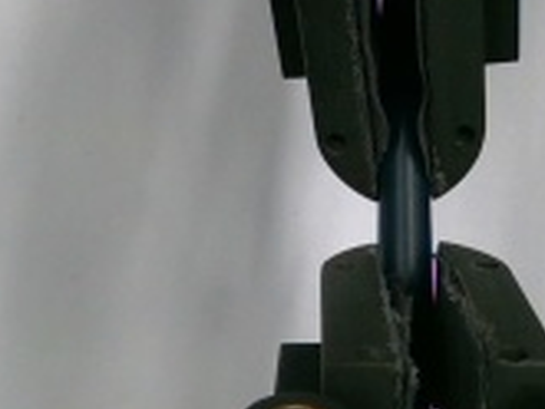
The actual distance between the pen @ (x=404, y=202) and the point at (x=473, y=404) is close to 3.0 cm.
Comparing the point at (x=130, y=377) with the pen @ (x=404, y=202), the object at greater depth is the point at (x=130, y=377).
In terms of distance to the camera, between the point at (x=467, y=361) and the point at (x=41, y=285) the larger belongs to the point at (x=41, y=285).
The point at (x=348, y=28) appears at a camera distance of 8.8 cm.
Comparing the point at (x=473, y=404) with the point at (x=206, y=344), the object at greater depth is the point at (x=206, y=344).
